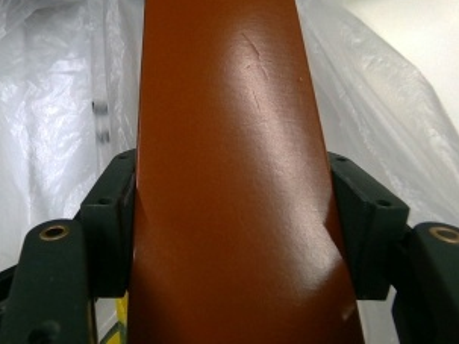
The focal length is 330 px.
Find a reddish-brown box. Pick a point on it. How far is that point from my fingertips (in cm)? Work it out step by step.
Where the fingertips would meet: at (225, 181), depth ≈ 11.2 cm
Reddish-brown box: at (227, 155), depth ≈ 8.9 cm
Forward = object depth − fingertip depth = 8.9 − 11.2 = -2.3 cm
Right of the fingertips ≈ -0.1 cm
Down from the fingertips ≈ -0.8 cm
Straight-line distance = √(forward² + right² + down²) = √((-2.3)² + (-0.1)² + (-0.8)²) = 2.4 cm
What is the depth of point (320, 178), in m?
0.09
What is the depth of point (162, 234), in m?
0.08
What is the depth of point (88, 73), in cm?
20.8
